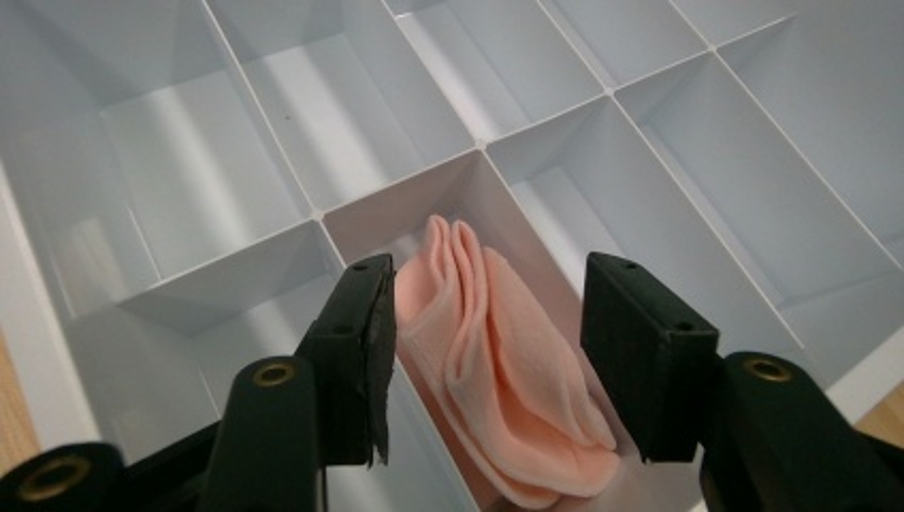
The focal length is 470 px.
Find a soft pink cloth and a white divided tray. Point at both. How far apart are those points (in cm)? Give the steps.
Soft pink cloth: at (491, 355), depth ≈ 13.9 cm
White divided tray: at (244, 137), depth ≈ 20.0 cm
Difference in the image plane ≈ 13.0 cm
Depth difference = 20.0 − 13.9 = 6.1 cm
Straight-line distance = √(difference in the image plane² + depth difference²) = √(13.0² + 6.1²) = 14.4 cm
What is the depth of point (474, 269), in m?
0.15
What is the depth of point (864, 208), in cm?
21.6
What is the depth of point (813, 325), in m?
0.17
